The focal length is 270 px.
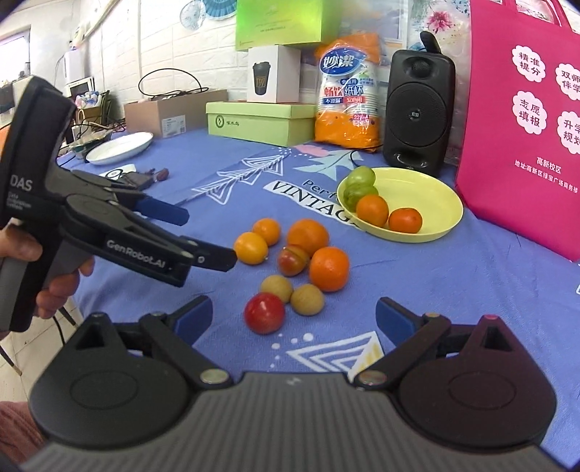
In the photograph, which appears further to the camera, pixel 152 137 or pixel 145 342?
pixel 152 137

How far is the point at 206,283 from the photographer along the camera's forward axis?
248mm

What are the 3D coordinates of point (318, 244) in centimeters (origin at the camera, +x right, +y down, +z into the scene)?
(2.6, 1.2, 27.1)

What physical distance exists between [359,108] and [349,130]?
54mm

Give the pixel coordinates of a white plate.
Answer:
(120, 147)

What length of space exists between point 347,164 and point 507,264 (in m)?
0.333

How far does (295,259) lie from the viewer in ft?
0.817

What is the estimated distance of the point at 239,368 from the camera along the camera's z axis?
0.171 m

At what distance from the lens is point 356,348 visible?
0.185m

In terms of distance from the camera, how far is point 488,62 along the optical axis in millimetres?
277

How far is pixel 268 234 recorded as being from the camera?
0.291 meters

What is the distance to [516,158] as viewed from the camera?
0.285 metres

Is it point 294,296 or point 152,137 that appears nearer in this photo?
point 294,296

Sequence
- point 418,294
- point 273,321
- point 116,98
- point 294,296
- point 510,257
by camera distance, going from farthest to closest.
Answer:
point 116,98, point 510,257, point 418,294, point 294,296, point 273,321

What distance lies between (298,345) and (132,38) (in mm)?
1587

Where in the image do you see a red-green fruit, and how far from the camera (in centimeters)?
[291, 259], 24.9 centimeters

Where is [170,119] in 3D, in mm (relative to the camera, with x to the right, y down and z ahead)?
(-353, -327, 678)

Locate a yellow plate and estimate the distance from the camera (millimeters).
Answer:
(435, 203), 372 millimeters

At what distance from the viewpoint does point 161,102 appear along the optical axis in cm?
63.4

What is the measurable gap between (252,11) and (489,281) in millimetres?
761
